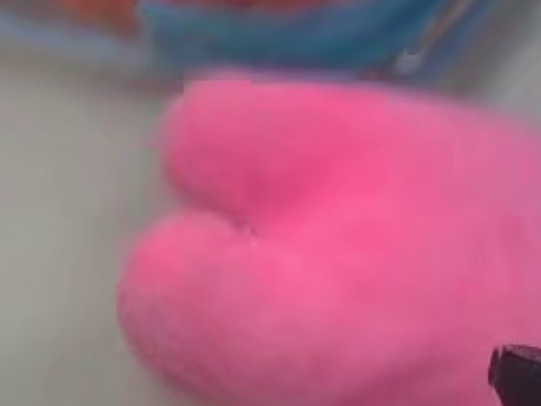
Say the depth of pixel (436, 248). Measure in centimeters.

14 cm

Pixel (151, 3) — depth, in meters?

0.22 m

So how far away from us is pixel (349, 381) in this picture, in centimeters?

12 cm

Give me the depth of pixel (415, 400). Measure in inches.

5 in

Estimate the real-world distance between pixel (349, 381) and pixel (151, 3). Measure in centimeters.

13 cm

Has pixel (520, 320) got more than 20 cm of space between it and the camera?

no

